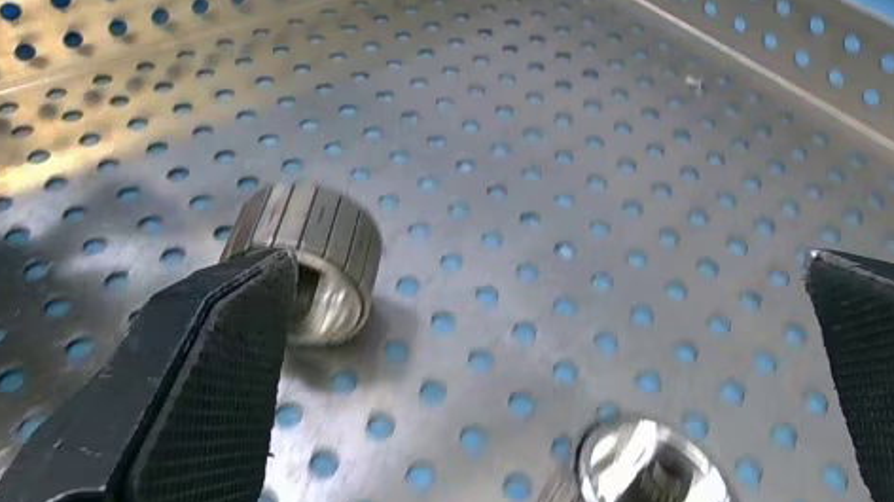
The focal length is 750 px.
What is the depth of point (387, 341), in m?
0.18
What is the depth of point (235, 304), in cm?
8.0
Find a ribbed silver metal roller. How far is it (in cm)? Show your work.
Position in the image: (307, 218)
Edge pixels: (258, 190), (365, 320)
Size in pixels = sqrt((365 - 258)^2 + (320 - 190)^2) = 168 px
True size ≈ 3.9 cm
Distance = focal length * true size / size in pixels = 750 * 3.9 / 168 = 17.4 cm
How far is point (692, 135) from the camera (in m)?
0.26
